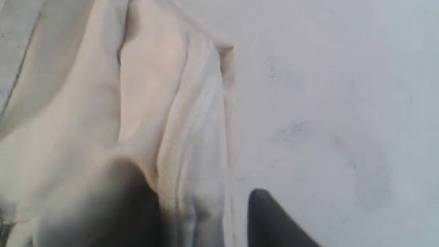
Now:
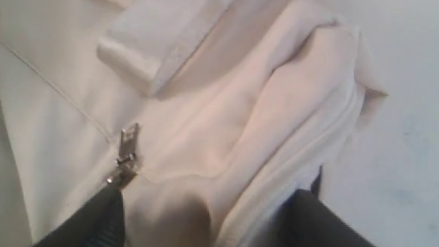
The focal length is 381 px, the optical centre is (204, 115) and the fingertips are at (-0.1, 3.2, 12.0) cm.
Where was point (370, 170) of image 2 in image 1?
[263, 124]
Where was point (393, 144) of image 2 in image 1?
[266, 90]
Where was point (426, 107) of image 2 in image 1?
[273, 44]
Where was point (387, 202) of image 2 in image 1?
[291, 143]
